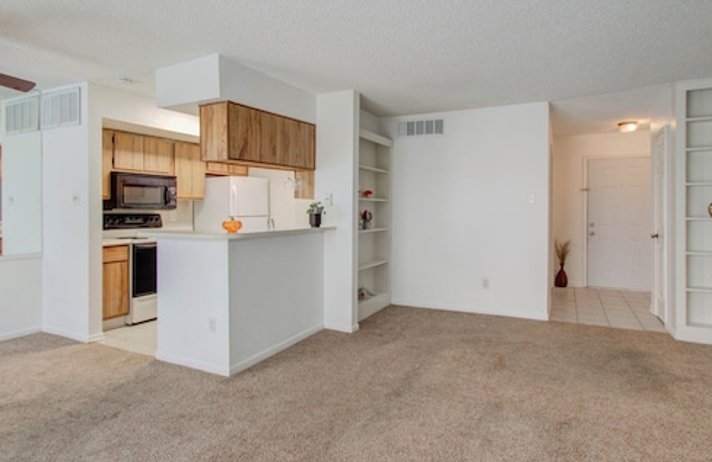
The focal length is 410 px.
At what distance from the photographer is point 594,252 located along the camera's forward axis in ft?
21.2

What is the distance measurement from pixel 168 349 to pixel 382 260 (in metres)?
2.71

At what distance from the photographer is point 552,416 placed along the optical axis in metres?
2.53

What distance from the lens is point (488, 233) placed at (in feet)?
16.1

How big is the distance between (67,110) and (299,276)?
9.29 feet

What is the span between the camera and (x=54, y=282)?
14.1 feet

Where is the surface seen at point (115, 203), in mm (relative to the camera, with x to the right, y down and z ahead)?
(-2629, -315, 4519)

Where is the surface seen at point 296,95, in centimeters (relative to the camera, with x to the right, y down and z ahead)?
(-59, -137, 403)

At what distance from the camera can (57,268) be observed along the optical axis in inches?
168

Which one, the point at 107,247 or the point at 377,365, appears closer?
the point at 377,365

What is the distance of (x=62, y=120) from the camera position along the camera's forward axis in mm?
4081

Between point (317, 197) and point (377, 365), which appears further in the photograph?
point (317, 197)

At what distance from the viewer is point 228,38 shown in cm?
279

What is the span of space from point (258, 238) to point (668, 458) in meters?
2.95

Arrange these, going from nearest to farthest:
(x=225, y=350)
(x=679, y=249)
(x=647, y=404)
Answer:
(x=647, y=404), (x=225, y=350), (x=679, y=249)

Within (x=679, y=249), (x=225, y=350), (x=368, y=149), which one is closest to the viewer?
(x=225, y=350)

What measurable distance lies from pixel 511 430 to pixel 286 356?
1922 mm

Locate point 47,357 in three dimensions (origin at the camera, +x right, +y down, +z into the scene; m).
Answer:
(-2.64, 1.08, 3.62)

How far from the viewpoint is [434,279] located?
5257 mm

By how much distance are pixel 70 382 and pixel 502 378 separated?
3.19 m

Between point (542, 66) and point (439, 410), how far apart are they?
280 cm

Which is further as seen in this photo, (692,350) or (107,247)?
(107,247)

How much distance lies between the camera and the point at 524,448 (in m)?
2.20
